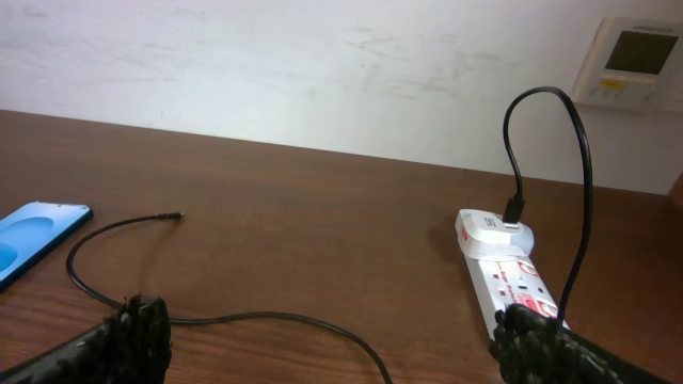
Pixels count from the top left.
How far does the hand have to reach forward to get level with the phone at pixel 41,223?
Approximately 240 mm

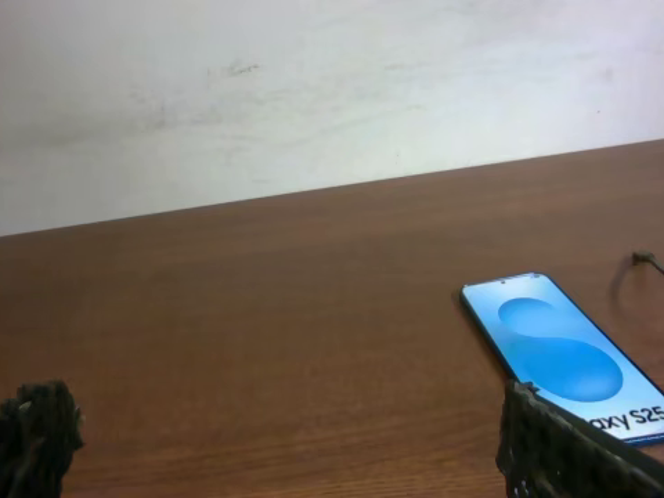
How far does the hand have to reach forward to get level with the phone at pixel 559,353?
Approximately 173 mm

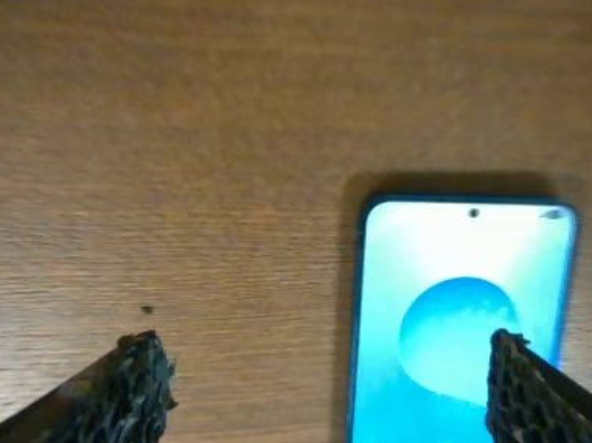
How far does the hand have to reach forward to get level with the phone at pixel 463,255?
Approximately 73 mm

